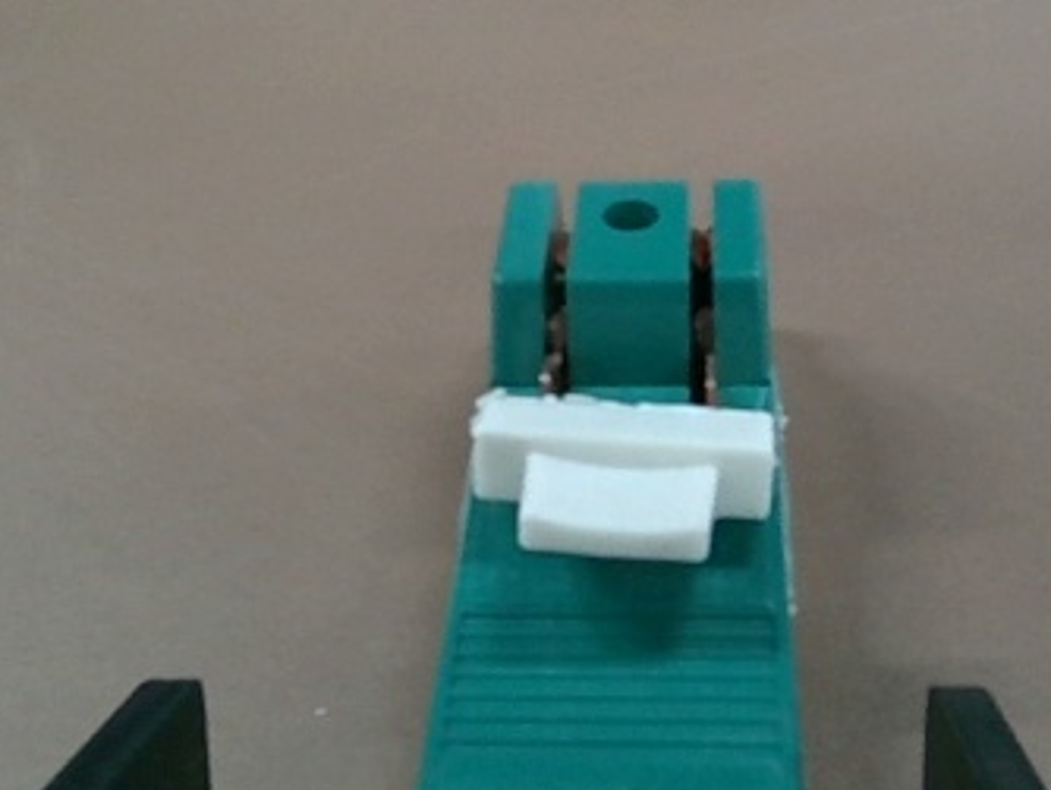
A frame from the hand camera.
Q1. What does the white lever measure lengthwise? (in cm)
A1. 2.3 cm

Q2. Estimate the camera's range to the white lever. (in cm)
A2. 15.1 cm

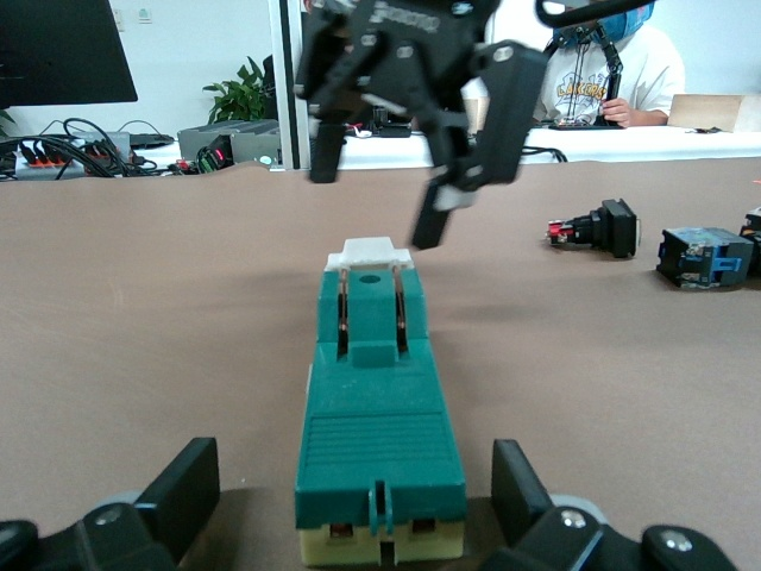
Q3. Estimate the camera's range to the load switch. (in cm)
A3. 14.3 cm

